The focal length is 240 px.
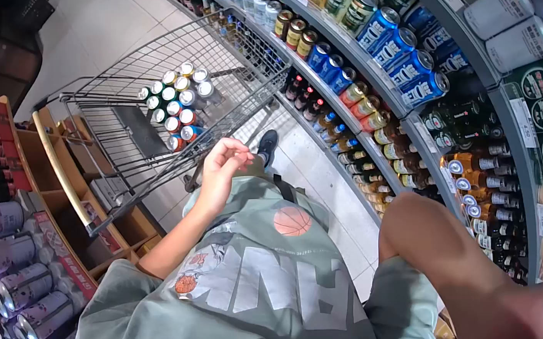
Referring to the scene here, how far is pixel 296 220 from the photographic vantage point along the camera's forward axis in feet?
1.299

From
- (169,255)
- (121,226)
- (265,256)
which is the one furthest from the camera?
(121,226)

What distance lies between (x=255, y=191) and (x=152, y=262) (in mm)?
291

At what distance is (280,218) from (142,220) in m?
1.287

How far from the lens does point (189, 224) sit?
0.355 metres

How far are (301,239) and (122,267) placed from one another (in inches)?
11.66

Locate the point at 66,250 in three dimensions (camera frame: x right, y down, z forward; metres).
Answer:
(-0.741, 0.277, 0.576)

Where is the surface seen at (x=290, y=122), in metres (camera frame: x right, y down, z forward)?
(0.123, -0.302, 1.476)

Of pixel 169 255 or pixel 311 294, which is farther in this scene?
pixel 169 255

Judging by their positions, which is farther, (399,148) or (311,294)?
(399,148)

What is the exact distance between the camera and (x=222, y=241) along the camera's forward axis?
32.4cm

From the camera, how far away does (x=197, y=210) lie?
1.162ft

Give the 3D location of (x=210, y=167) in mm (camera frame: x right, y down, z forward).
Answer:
(-94, -4, 360)

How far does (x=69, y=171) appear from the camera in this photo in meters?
0.901

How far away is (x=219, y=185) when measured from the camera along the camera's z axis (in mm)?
348

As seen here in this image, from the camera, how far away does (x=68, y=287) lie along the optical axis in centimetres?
49.5

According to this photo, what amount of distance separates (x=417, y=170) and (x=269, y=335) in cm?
80.9

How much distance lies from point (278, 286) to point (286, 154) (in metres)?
1.240

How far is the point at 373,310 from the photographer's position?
0.756ft

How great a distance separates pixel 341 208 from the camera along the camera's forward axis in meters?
1.479

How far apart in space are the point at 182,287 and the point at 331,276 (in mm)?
186

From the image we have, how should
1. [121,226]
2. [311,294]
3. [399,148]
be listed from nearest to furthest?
[311,294]
[399,148]
[121,226]

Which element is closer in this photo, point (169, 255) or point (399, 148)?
point (169, 255)
